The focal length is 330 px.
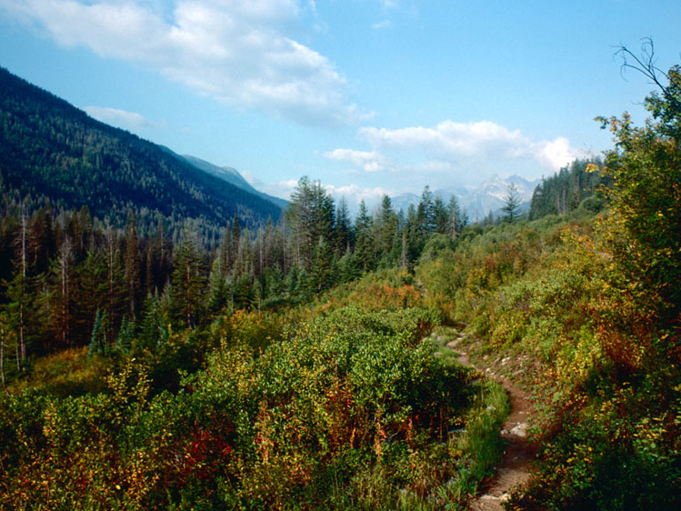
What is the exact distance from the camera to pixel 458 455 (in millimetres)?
4740

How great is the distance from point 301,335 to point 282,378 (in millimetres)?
3320

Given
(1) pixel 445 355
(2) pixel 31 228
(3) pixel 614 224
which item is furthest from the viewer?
(2) pixel 31 228

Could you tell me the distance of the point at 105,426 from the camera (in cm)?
476

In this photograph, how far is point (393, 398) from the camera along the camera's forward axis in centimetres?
546

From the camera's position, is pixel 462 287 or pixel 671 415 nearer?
pixel 671 415

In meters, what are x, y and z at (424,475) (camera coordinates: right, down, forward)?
(1.04, 2.74, 4.13)

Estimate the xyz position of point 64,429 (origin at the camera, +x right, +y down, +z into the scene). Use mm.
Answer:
(-3726, 2355, 4601)

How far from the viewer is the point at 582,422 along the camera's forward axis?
431cm

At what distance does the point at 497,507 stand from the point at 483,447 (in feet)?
4.04

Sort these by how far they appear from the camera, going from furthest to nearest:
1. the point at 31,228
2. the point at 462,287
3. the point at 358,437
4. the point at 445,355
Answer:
the point at 31,228
the point at 462,287
the point at 445,355
the point at 358,437

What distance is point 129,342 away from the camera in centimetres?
3002

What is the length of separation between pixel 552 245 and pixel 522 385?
34.4 ft

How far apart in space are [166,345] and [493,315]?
1146 centimetres

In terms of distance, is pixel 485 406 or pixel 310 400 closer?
pixel 310 400

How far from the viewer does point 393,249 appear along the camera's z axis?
162 ft

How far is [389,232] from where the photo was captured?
55.4 metres

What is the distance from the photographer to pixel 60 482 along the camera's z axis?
13.1 feet

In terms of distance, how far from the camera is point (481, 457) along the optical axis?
4.54 m

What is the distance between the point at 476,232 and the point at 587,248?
41675 mm

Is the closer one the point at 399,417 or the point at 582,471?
the point at 582,471

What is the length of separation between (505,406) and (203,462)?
525cm

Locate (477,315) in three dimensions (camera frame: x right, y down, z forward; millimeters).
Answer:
(5020, 2210, 12079)
